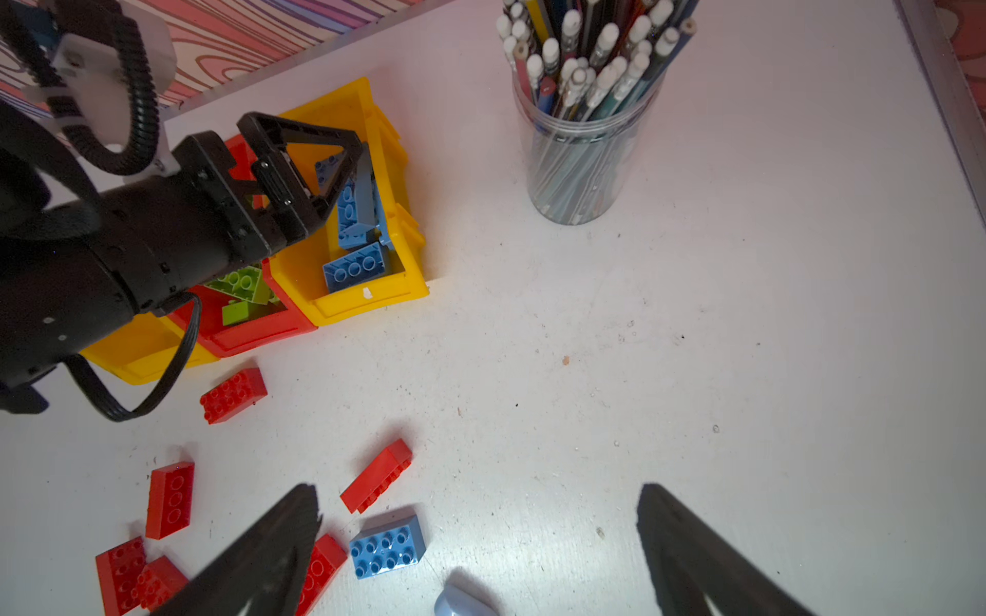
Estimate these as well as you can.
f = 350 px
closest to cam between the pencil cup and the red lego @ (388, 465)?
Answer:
The pencil cup
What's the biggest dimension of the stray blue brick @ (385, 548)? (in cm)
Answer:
6.7 centimetres
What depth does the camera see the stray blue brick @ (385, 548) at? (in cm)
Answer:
31.0 centimetres
